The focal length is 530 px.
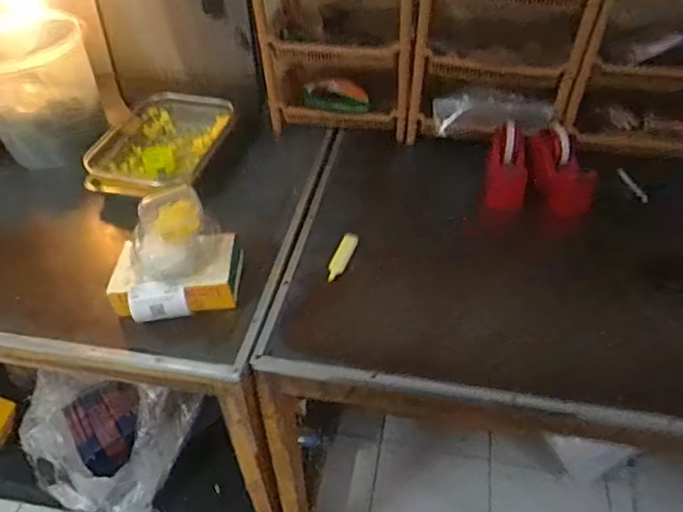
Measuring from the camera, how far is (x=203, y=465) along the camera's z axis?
126.7 cm

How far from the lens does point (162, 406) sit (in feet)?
3.965

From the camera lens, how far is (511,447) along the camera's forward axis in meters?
1.434

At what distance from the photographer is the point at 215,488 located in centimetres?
128.0

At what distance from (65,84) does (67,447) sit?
2.738 feet

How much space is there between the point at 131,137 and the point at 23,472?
3.041ft

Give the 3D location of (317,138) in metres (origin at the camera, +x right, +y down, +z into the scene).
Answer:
(-0.052, -0.257, 1.151)

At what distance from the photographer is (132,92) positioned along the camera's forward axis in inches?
53.64

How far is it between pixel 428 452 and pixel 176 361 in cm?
94.0

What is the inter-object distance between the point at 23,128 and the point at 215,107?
375 mm

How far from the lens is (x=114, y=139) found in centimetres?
106.8

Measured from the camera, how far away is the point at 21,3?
110.1cm

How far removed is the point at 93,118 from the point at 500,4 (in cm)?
85.5

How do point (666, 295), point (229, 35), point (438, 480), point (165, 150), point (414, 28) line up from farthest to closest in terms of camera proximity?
point (438, 480)
point (229, 35)
point (165, 150)
point (414, 28)
point (666, 295)

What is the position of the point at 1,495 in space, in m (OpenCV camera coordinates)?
(-0.868, 0.612, 1.348)

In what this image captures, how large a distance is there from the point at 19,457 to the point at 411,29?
1399 mm

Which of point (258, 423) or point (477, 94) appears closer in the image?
point (258, 423)

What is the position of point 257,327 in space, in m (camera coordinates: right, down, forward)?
(-0.124, 0.106, 0.774)

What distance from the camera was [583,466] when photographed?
1.398 metres

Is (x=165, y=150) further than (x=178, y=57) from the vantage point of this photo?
No

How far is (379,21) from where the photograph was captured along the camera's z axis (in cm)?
99.4

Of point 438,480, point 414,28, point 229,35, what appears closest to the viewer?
point 414,28

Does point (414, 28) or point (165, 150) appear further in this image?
point (165, 150)
